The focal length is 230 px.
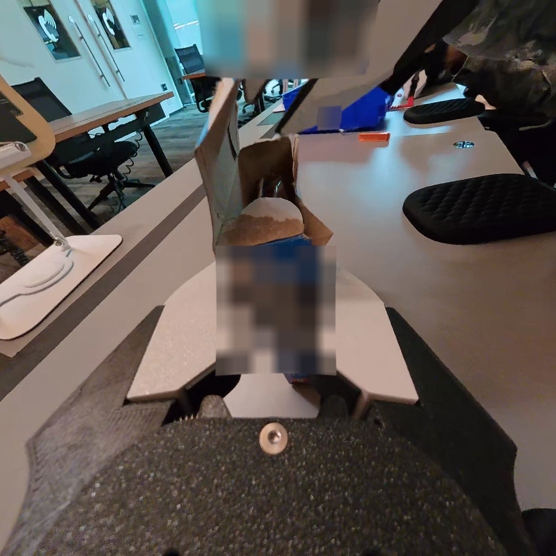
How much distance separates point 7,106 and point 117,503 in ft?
1.815

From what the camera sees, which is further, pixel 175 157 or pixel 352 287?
pixel 175 157

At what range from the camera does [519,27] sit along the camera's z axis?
0.675ft

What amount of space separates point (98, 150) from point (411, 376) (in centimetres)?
276.2

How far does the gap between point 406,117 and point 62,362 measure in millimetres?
898

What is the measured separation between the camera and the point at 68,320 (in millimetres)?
320

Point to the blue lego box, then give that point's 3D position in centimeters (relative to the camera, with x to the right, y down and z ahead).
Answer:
[221,180], at (-2.3, -3.9, 9.4)

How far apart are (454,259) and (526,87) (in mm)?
673

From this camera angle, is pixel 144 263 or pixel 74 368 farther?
pixel 144 263

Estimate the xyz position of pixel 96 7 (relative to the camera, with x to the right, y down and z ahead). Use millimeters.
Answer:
(-2945, -4381, 3780)

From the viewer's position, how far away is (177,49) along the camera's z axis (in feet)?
9.437

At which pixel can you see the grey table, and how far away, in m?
[436,316], 0.234 m

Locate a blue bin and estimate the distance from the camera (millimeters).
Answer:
[361,111], 630 millimeters

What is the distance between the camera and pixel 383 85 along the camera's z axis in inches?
5.53

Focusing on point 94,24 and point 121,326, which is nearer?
point 121,326

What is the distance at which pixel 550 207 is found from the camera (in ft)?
0.928

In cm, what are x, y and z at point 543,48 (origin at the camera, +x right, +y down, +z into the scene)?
(25.5, -22.1, 22.5)

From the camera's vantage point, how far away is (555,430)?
0.162m

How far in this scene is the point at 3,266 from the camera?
6.195 feet

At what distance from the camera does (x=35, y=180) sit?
1.436m
